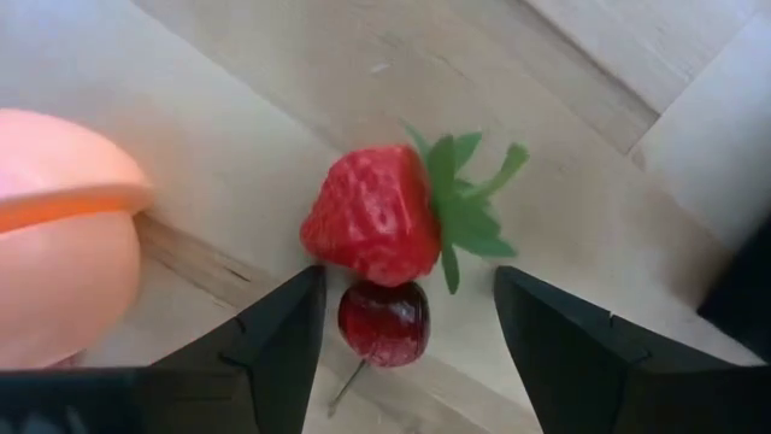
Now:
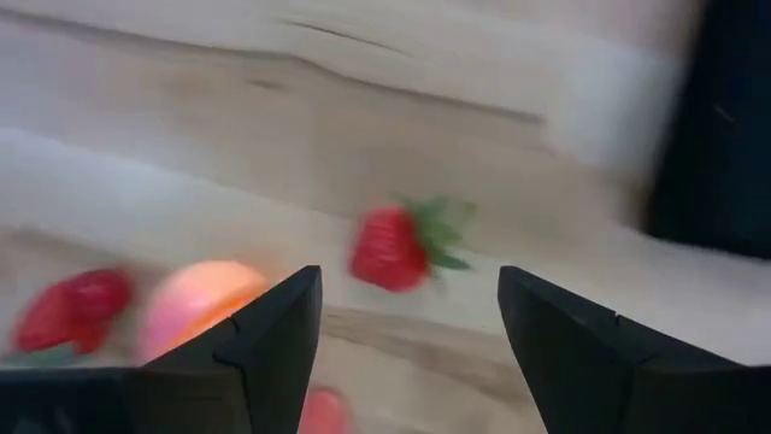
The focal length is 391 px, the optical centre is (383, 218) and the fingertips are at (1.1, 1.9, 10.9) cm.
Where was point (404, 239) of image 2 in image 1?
[413, 197]
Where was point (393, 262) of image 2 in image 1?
[389, 233]
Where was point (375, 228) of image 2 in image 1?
[369, 172]
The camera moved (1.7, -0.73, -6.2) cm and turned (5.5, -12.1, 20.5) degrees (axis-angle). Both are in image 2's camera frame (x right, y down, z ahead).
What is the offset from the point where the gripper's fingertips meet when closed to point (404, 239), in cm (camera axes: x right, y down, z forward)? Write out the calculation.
Same point in image 1: (413, 197)
Lens distortion: small
Without the rotation = (413, 197) rotated by (-5.5, 12.1, -20.5) degrees = (494, 209)
Shift in x = 494 - 404 = 90 px
Pixels from centre = 494 - 383 = 111 px
Depth = (focal length * move right - pixels from centre * move ahead) / shift = (391 * 1.7 - 111 * (-6.2)) / 90 = (664.7 - (-688.2)) / 90 = 1352.9 / 90 = 15.0 cm
Right of the camera = (x - centre x) * depth / focal length = (404 - 383) * 15.0 / 391 = 0.8 cm
Down from the camera = (y - centre y) * depth / focal length = (239 - 218) * 15.0 / 391 = 0.8 cm
Offset = (right, down, depth) - fingertips = (0.8, 0.8, 15.0) - (1.1, 1.9, 10.9) = (-0.3, -1.1, 4.1) cm
Would closing now pinch that exact spot? no
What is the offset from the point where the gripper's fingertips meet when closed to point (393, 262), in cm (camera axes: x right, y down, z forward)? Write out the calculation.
Same point in image 1: (389, 233)
Lens distortion: small
Without the rotation = (389, 233) rotated by (-5.5, 12.1, -20.5) degrees = (484, 253)
Shift in x = 484 - 393 = 91 px
Pixels from centre = 484 - 383 = 101 px
Depth = (focal length * move right - pixels from centre * move ahead) / shift = (391 * 1.7 - 101 * (-6.2)) / 91 = (664.7 - (-626.2)) / 91 = 1290.9 / 91 = 14.2 cm
Right of the camera = (x - centre x) * depth / focal length = (393 - 383) * 14.2 / 391 = 0.4 cm
Down from the camera = (y - centre y) * depth / focal length = (262 - 218) * 14.2 / 391 = 1.6 cm
Offset = (right, down, depth) - fingertips = (0.4, 1.6, 14.2) - (1.1, 1.9, 10.9) = (-0.7, -0.3, 3.3) cm
Would closing now pinch that exact spot? no
